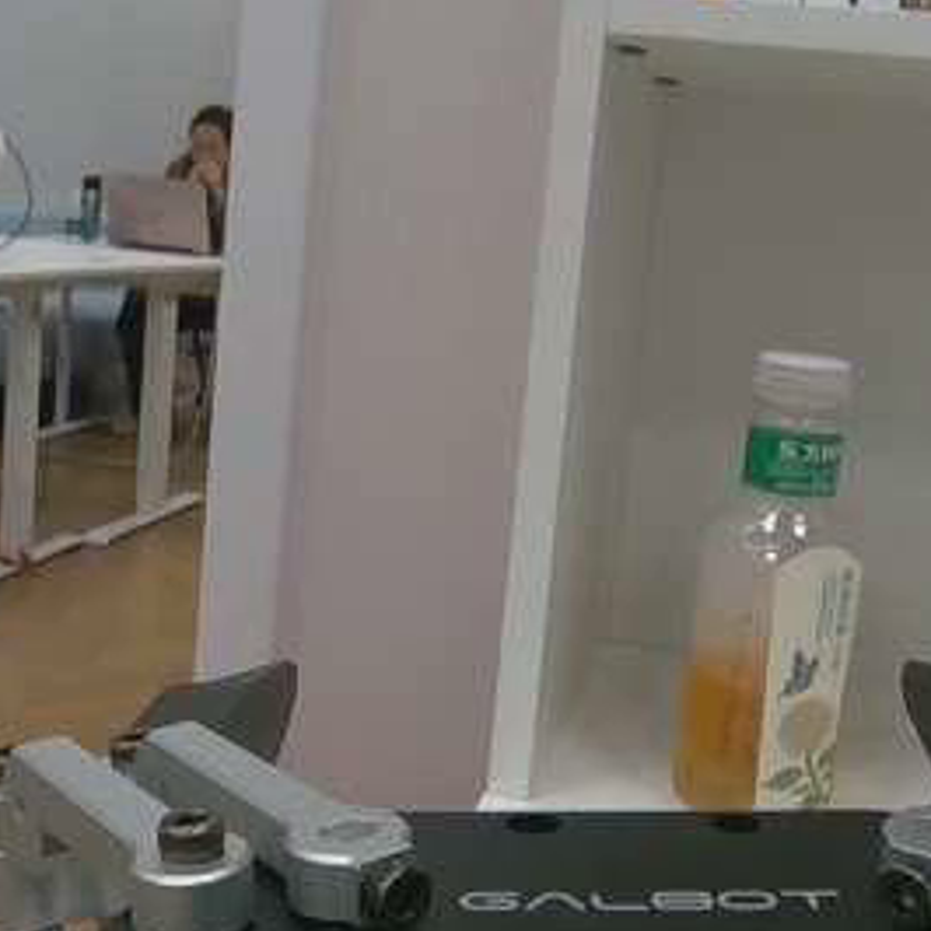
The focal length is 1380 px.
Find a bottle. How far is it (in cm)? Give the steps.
Location: (782, 582)
Endpoints: (702, 575), (858, 595)
Apparent span = sqrt((858 - 702)^2 + (595 - 575)^2) = 157 px
Physical span ≈ 6.6 cm
Distance = focal length * physical span / apparent span = 1380 * 6.6 / 157 = 58.0 cm
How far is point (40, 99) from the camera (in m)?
5.60
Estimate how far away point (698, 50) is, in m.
0.58
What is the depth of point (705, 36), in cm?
54.5
